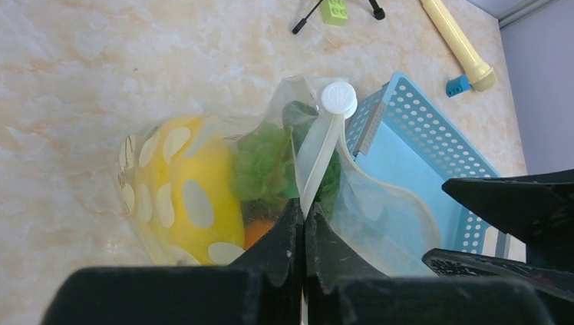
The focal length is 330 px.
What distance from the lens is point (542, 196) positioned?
0.212 m

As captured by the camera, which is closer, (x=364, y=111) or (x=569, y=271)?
(x=569, y=271)

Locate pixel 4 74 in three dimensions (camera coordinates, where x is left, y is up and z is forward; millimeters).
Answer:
(240, 75, 292)

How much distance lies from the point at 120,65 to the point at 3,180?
0.143m

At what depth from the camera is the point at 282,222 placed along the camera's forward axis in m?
0.113

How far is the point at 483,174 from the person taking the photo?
49.7cm

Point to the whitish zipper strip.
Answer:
[319,148]

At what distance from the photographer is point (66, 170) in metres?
0.298

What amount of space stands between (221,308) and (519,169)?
84.9cm

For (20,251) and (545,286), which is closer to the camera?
(545,286)

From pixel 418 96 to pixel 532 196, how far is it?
0.788ft

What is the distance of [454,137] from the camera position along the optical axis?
1.547 feet

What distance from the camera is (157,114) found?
0.347m

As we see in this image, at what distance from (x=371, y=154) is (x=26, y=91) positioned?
39.9 cm

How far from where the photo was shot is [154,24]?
0.367 metres

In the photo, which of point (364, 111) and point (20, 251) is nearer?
point (20, 251)

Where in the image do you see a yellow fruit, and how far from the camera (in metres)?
(183, 186), 0.213 metres

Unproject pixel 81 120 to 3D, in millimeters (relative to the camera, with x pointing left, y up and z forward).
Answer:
(188, 39, 312)

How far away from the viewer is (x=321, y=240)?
0.314ft
